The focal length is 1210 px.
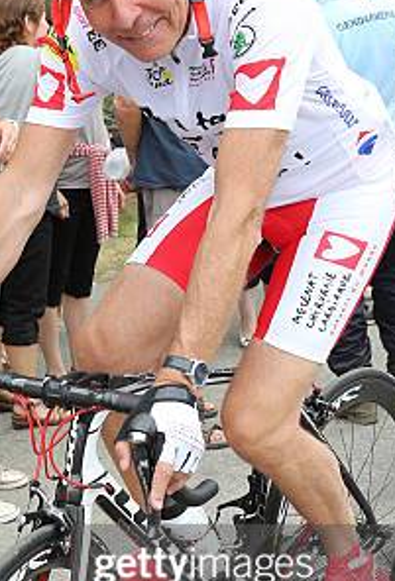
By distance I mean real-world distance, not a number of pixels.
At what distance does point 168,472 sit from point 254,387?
89 cm

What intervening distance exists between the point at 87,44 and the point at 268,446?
3.62 feet

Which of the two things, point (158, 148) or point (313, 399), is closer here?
point (313, 399)

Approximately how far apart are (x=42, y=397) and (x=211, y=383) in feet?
3.07

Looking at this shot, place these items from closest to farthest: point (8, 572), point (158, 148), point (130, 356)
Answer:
point (8, 572) < point (130, 356) < point (158, 148)

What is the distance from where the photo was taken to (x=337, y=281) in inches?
128

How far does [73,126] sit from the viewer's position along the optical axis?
3.16 m

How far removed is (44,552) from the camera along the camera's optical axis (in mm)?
2583

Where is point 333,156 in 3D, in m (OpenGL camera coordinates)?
(0.36, 0.36, -3.30)

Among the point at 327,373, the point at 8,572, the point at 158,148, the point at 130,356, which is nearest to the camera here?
the point at 8,572

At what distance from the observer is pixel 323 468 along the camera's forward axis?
331 cm

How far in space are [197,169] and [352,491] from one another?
266cm

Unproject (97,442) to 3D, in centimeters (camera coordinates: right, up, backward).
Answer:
(-24, -36, -289)

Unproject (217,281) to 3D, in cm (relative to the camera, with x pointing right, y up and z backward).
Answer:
(4, 2, -263)

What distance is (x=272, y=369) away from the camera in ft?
10.2

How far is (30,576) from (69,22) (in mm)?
1360

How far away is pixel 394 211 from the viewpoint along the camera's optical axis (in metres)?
3.48

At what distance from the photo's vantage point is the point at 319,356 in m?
3.17

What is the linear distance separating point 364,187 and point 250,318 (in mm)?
4003

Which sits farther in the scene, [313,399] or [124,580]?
[313,399]

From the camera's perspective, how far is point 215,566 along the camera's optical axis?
3.20 meters

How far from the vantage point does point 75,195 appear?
21.2 ft

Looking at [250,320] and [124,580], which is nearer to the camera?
[124,580]
